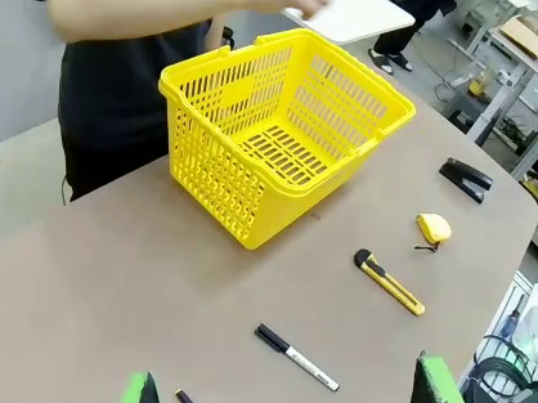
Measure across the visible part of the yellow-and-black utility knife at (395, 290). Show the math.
Actual size ≈ 14.3 cm
Endpoints: (357, 252), (419, 314)
Size in pixels = √((419 − 357)² + (314 − 252)²) = 88 px
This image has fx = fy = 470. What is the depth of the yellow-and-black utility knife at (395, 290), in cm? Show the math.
Depth = focal length × actual size ÷ size in pixels = 470 × 14.3 ÷ 88 = 76.4 cm
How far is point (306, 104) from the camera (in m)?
0.837
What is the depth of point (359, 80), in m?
0.743
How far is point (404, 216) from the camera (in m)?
0.845
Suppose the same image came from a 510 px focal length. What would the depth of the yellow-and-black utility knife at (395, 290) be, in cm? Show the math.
Depth = focal length × actual size ÷ size in pixels = 510 × 14.3 ÷ 88 = 82.9 cm
